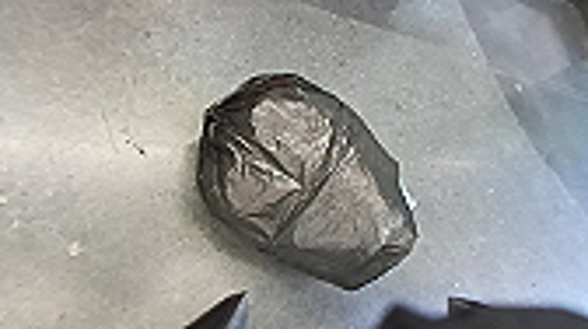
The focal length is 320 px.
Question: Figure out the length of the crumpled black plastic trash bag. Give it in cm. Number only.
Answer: 36.6

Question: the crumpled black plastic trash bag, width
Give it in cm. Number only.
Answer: 24.9

